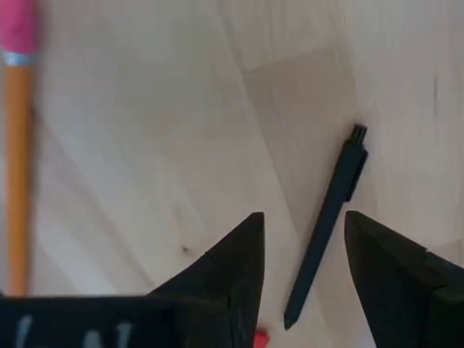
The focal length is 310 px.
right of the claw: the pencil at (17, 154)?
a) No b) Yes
a
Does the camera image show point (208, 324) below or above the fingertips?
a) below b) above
a
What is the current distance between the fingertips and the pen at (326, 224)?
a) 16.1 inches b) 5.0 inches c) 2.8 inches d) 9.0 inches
c
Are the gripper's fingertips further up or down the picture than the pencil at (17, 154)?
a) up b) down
b
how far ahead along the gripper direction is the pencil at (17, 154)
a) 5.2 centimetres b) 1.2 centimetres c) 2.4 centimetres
a
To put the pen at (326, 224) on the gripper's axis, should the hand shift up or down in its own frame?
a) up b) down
b
